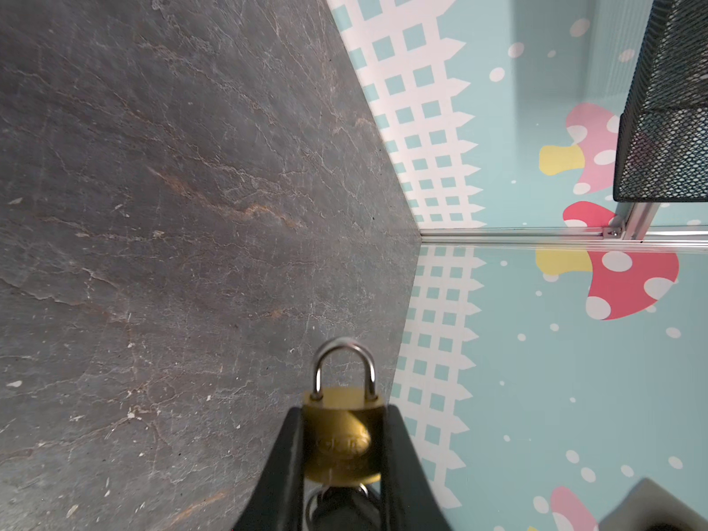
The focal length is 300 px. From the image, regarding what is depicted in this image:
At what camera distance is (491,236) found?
2.533 ft

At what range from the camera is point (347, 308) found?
48.2 cm

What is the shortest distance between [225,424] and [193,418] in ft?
0.129

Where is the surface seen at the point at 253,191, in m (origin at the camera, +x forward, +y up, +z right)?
(0.300, 0.072, -0.105)

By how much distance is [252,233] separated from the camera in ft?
0.994

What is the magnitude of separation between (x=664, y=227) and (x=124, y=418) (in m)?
0.906

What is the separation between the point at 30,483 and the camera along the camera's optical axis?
0.168 m

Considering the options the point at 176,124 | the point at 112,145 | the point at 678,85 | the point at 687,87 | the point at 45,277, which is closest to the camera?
the point at 45,277

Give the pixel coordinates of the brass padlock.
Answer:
(342,437)

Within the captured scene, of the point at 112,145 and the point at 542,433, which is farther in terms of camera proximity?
the point at 542,433

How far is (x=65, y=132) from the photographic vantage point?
170 millimetres

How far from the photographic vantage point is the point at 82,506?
19.0 cm

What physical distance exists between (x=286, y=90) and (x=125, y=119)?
185mm

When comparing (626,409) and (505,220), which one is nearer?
(626,409)

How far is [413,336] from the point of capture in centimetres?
75.7

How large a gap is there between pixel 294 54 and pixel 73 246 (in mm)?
296

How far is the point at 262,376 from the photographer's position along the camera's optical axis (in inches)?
12.79

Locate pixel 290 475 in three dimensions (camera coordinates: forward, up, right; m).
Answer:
(0.066, -0.043, -0.014)

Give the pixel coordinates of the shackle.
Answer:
[345, 363]
